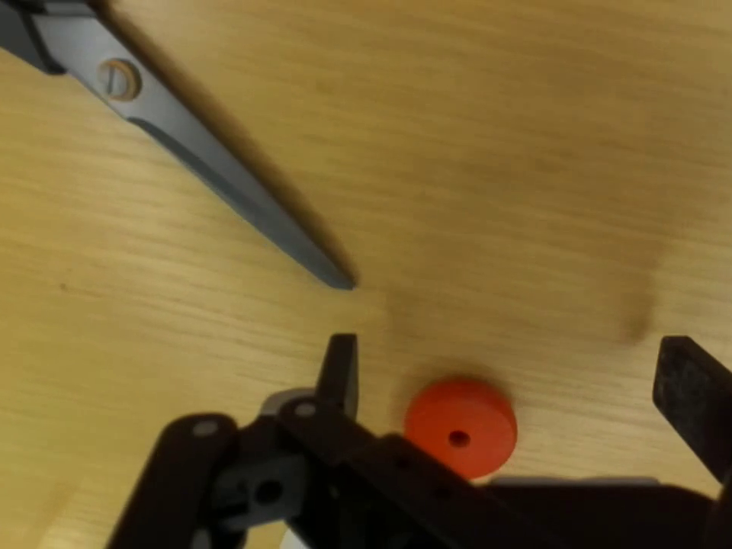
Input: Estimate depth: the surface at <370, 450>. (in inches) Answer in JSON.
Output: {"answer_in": 3.7}
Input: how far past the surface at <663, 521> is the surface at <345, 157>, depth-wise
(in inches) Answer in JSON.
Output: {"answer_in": 2.8}
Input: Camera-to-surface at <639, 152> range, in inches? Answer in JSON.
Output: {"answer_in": 5.5}
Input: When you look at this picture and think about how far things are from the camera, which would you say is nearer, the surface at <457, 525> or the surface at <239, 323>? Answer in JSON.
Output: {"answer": "surface at <457, 525>"}
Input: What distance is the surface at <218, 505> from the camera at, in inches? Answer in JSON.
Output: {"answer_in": 4.0}
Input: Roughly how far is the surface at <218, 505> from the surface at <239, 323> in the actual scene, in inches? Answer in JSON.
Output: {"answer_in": 3.5}
